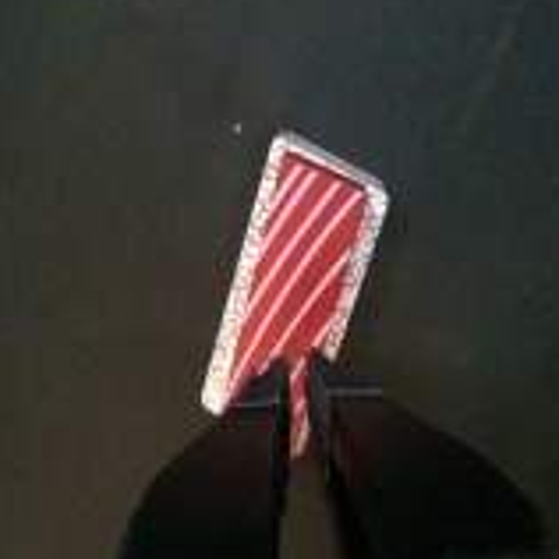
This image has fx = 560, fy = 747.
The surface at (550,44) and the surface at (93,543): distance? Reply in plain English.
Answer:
Going straight from the surface at (550,44) to the surface at (93,543) covers 0.220 meters.
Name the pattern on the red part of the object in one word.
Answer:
stripes
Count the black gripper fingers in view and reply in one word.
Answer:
two
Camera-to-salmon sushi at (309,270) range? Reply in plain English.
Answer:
Judging by eye, the salmon sushi at (309,270) is 0.171 meters from the camera.
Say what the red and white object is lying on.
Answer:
a dark surface
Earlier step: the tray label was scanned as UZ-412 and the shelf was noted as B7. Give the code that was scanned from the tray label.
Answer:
UZ-412
